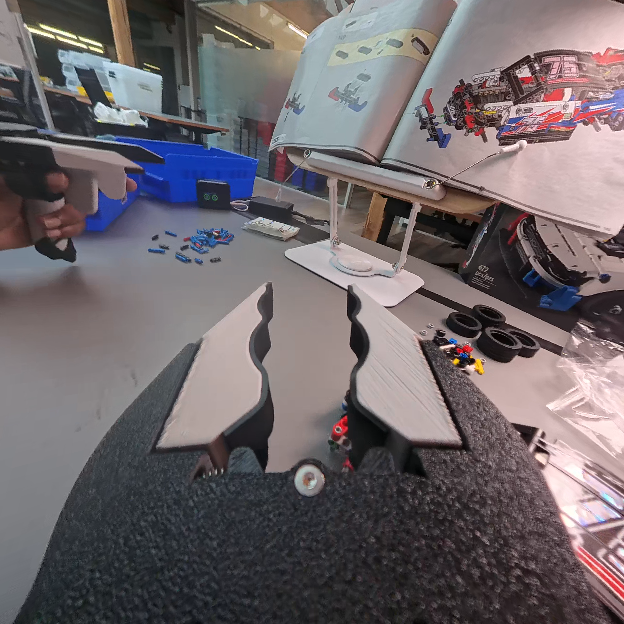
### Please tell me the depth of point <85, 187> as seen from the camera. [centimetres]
25.0

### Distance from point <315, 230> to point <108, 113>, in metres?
2.454

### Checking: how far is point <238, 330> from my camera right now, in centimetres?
9.8

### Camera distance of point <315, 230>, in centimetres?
63.6

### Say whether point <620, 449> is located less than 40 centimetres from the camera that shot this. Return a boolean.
True

